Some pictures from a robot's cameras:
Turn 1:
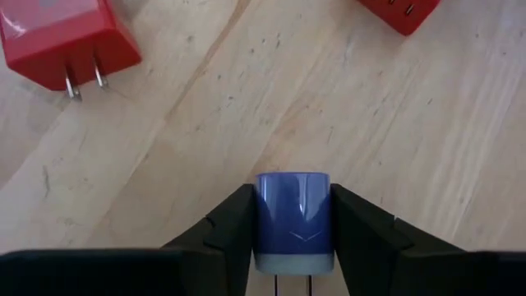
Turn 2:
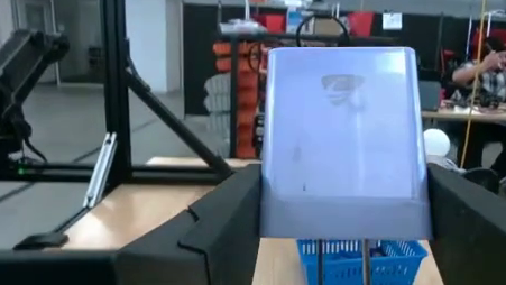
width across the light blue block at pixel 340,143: 4.1cm
